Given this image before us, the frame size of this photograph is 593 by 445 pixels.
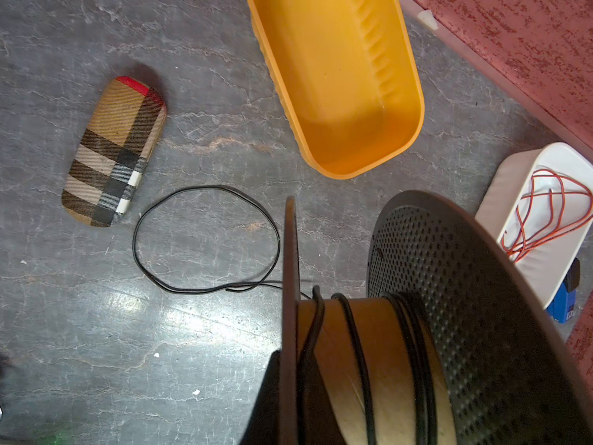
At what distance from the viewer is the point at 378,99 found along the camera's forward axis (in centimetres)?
36.0

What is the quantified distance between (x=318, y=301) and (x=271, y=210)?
0.802ft

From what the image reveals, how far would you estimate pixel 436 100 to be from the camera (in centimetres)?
39.0

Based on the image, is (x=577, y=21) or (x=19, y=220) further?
(x=577, y=21)

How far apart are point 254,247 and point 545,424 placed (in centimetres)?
31.7

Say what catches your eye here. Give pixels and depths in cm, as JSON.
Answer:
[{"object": "grey spool", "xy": [477, 308], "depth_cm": 8.3}]

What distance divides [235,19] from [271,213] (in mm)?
230

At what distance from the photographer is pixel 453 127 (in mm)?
405

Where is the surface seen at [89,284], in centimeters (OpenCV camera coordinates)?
(-26.1, 7.3, 30.9)

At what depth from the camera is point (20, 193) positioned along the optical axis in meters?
0.28

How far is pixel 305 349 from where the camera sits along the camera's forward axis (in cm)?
9.1

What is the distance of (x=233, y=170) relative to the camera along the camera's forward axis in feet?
1.09

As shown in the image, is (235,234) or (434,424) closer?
(434,424)

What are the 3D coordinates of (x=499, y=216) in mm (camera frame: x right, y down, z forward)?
(309, -9, 388)

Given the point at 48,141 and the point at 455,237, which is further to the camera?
the point at 48,141

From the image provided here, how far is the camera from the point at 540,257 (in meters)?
0.45

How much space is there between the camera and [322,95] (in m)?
0.34

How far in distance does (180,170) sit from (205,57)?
133mm
